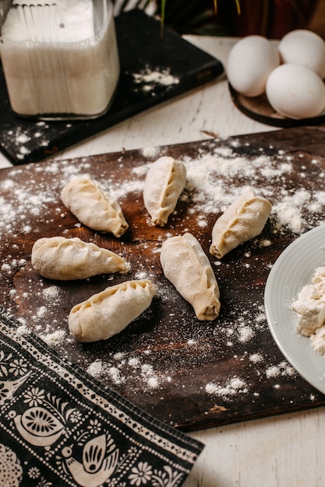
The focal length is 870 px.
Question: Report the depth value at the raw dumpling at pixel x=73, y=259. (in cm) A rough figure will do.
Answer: 67 cm

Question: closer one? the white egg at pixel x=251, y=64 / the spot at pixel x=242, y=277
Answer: the spot at pixel x=242, y=277

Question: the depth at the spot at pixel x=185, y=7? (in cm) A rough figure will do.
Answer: 106 cm

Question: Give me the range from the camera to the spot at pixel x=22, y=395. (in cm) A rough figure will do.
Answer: 61 cm

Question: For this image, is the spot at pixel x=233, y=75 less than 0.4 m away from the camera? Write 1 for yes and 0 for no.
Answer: 0

